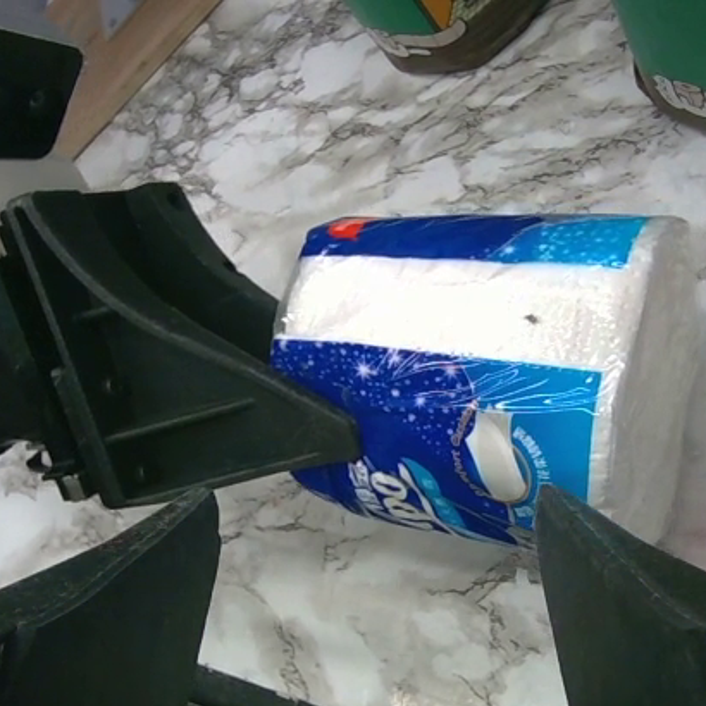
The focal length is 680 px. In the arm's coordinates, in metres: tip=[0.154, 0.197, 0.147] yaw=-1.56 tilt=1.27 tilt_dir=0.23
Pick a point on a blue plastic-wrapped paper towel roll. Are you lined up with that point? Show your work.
Blue plastic-wrapped paper towel roll: pixel (507, 353)
Spot straight below the gripper: (492, 536)
Offset right in the picture ~ 0.021 m
Offset up in the picture ~ 0.040 m
Picture right, in the arm's axes = (cos(yaw), sin(yaw)) = (cos(-1.56), sin(-1.56)) = (0.011, -1.000)
Picture up, in the arm's axes = (-sin(yaw), cos(yaw)) = (1.000, 0.011)
Move = offset right * picture right + offset up * picture up = 0.021 * (0.011, -1.000) + 0.040 * (1.000, 0.011) = (0.040, -0.021) m
New position = tip + move = (0.154, 0.197) + (0.040, -0.021) = (0.194, 0.176) m
Distance to move = sqrt(0.040**2 + (-0.021)**2) = 0.045 m
Lined up (within 0.02 m)? 0.045 >= 0.02, so no
